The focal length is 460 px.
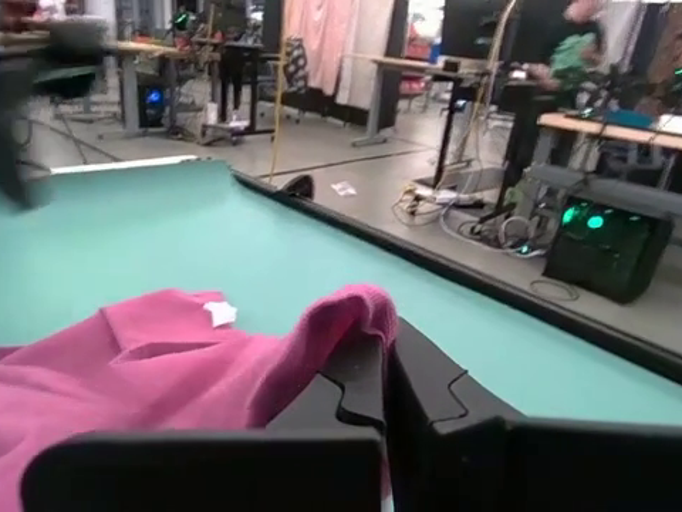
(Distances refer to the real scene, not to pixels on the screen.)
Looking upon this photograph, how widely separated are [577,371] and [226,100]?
4.865m

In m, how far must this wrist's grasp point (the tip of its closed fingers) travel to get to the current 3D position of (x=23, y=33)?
0.280

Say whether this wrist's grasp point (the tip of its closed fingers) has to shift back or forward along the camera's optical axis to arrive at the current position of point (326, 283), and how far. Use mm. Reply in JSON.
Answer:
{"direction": "forward", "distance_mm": 385}

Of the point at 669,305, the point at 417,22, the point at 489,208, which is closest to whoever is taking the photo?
the point at 669,305

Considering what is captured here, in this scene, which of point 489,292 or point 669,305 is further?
point 669,305

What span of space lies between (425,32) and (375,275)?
4900 millimetres

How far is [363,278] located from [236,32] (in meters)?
4.733

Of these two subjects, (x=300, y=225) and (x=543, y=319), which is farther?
(x=300, y=225)

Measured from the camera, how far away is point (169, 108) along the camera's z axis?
4.578 metres

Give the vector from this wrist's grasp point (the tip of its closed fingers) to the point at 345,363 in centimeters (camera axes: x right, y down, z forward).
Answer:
(-0.6, -0.1, -3.1)

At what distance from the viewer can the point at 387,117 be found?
529.2 centimetres

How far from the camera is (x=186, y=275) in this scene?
1.587 ft

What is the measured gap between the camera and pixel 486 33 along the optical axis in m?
2.712

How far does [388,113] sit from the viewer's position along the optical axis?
527.8cm

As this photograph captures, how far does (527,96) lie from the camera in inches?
110.60

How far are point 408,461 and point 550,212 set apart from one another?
3.100 m

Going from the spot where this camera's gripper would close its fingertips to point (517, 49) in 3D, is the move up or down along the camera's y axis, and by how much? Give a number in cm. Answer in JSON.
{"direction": "up", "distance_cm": 117.5}

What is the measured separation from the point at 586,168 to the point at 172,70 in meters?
3.752

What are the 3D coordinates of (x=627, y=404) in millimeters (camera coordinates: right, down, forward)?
(218, 113, 354)

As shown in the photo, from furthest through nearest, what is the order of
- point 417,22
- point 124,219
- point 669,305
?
1. point 417,22
2. point 669,305
3. point 124,219

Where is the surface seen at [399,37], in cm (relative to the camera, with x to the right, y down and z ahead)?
(60.3, -223.7, 475.9)

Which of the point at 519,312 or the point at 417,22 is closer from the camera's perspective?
the point at 519,312

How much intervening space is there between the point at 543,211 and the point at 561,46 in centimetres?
95.8

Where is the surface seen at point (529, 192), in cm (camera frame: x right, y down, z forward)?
(120.7, -40.5, 299.9)

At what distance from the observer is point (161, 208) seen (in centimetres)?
65.3

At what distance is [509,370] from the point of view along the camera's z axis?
38.4 cm

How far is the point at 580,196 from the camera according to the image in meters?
2.569
